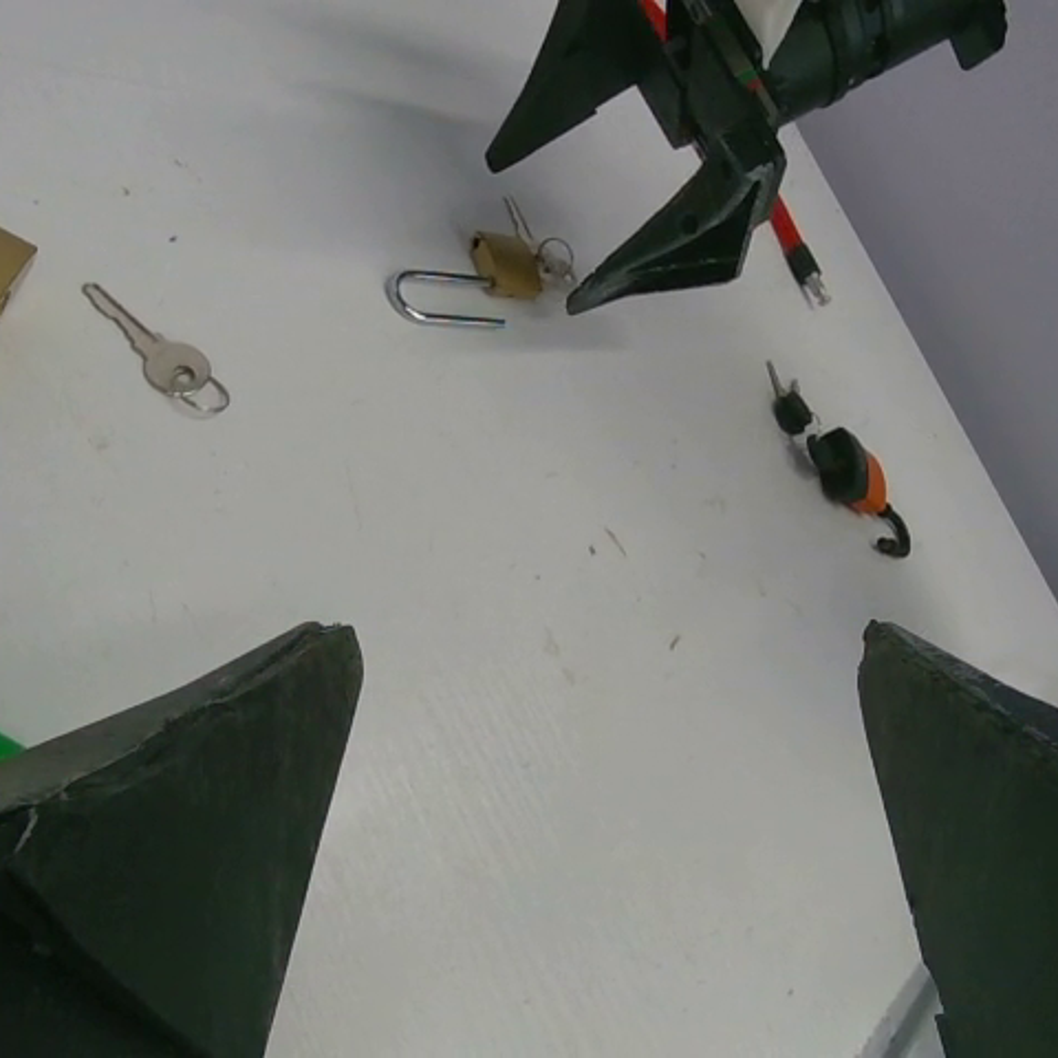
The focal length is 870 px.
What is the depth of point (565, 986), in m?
0.271
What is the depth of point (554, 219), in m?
0.449
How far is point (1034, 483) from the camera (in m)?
0.755
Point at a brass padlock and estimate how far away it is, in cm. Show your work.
Location: (505, 258)
Edges: (473, 261), (539, 269)
Size in the image = √((539 − 473)² + (269 − 261)²) = 66 px
True size ≈ 3.2 cm
Depth = focal length × true size ÷ size in the image = 870 × 3.2 ÷ 66 = 42.2 cm
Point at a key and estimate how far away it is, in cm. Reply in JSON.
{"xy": [173, 364], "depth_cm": 26.8}
